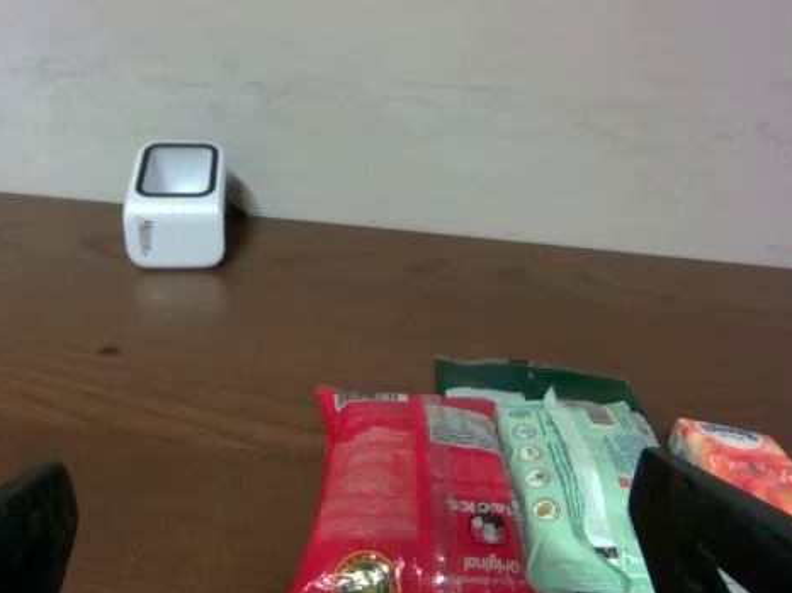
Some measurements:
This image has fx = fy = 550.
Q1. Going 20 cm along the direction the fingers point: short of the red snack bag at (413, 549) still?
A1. No.

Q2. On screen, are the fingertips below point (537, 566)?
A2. No.

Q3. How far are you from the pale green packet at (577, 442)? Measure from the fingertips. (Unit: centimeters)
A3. 23.8 cm.

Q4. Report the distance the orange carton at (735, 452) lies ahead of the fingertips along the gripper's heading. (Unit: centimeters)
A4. 16.3 cm.

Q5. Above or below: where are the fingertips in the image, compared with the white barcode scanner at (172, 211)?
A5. Below.

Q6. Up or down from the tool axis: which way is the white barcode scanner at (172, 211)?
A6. Down.

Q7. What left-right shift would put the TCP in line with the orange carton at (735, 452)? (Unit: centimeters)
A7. Right 20.9 cm.

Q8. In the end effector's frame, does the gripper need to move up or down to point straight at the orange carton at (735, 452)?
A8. Down.

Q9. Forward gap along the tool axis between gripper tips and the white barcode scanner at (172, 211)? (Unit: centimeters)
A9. 39.8 cm.

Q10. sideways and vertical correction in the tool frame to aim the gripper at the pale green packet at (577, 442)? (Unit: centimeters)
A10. Right 12.4 cm, then down 11.8 cm.

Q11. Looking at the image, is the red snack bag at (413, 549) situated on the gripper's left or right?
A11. Right.

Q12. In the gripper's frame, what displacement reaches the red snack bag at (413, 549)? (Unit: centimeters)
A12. Right 3.0 cm, then down 12.2 cm, then forward 9.9 cm.

